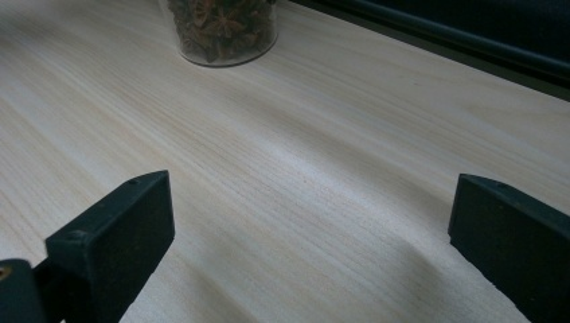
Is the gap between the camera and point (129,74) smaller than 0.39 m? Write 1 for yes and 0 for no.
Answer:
1
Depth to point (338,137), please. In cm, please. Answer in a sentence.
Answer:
The range from the camera to point (338,137) is 13.6 cm.
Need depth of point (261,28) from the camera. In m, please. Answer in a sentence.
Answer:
The range from the camera to point (261,28) is 0.163 m.
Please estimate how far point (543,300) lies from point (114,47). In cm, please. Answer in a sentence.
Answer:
The actual distance between point (543,300) and point (114,47) is close to 22.8 cm.
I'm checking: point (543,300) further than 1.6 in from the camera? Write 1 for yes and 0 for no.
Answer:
1
